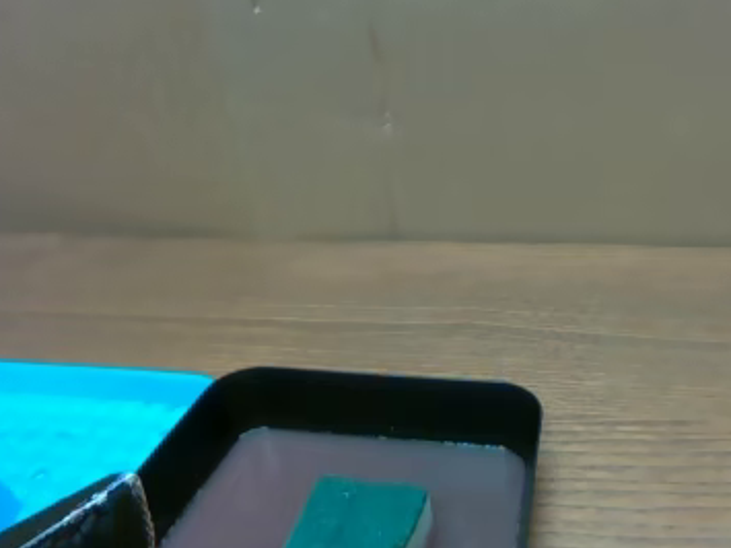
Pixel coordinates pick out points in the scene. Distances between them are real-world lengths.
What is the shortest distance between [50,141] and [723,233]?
2.199 ft

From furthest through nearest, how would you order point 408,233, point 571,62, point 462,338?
point 408,233, point 571,62, point 462,338

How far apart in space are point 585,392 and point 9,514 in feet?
1.067

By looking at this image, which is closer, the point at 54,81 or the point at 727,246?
the point at 727,246

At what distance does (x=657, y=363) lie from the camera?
0.420m

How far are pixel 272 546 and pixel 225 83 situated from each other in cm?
43.8

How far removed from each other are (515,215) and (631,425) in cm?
28.5

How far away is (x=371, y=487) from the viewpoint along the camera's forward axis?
12.31 inches

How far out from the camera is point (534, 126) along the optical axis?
0.570 metres

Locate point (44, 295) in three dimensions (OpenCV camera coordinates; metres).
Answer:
(-0.278, 0.019, 0.633)

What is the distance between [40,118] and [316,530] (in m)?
0.589

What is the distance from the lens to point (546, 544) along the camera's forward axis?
12.05 inches

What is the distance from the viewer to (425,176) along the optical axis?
62.2 cm

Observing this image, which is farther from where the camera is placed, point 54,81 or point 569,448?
point 54,81

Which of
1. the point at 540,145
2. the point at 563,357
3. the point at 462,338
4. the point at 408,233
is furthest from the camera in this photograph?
the point at 408,233

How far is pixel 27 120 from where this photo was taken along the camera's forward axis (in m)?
0.727

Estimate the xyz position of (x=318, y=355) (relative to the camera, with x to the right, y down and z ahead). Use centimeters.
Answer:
(-3.1, 5.8, 48.6)

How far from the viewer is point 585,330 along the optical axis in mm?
468

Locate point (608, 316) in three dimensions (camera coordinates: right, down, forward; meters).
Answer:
(0.183, 0.032, 0.481)

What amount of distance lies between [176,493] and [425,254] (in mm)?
331

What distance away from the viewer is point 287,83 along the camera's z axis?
2.016ft

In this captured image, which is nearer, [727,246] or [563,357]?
[563,357]

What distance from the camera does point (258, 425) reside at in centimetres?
40.8
